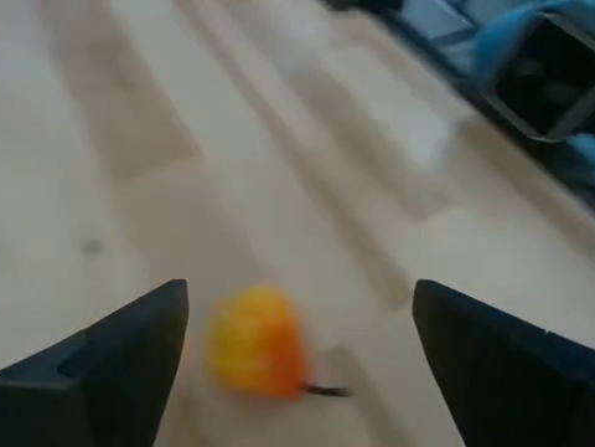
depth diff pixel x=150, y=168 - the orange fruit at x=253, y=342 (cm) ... 6
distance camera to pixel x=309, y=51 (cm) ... 23
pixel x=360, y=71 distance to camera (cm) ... 22
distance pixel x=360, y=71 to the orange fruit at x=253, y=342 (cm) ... 17
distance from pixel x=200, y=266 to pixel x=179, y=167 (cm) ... 5
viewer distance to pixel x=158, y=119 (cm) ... 18
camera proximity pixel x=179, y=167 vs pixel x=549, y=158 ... pixel x=179, y=167
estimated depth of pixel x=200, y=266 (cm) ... 15
